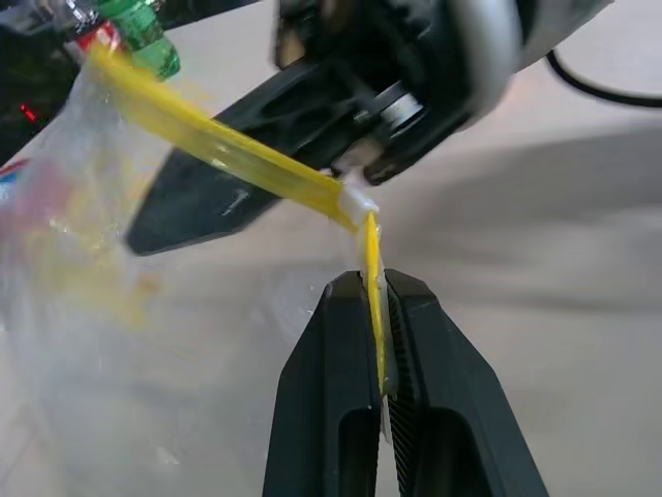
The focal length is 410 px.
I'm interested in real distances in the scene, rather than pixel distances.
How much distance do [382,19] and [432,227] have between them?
0.131 metres

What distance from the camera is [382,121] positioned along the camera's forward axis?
112 mm

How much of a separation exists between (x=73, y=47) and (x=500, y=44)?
511mm

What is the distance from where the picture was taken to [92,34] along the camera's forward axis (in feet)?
1.476

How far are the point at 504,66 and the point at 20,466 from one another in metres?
0.278

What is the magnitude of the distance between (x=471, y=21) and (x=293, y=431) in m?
0.099

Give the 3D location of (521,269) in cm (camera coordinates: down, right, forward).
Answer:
(0.7, 8.7, 18.3)

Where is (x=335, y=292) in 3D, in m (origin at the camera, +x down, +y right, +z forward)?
(0.008, 0.001, 0.081)

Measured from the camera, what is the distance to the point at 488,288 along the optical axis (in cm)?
18.3

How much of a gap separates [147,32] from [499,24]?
540mm

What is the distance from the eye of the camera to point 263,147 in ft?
0.312

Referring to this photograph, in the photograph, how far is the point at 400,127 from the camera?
112 millimetres

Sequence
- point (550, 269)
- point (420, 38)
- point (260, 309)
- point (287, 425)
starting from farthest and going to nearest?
point (260, 309) > point (550, 269) > point (420, 38) > point (287, 425)

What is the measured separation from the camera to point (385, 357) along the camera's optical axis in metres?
0.073

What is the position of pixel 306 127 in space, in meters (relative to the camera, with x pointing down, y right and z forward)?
(-0.034, -0.006, 0.110)

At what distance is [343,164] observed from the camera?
126mm

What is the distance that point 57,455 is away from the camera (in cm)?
20.6

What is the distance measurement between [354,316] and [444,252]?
14.0 cm

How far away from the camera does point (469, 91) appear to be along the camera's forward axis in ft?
0.350

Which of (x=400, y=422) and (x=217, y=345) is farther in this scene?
(x=217, y=345)

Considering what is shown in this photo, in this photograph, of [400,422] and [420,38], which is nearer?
[400,422]

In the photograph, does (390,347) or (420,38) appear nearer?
(390,347)

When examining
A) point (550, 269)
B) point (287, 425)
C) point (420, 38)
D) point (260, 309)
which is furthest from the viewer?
point (260, 309)
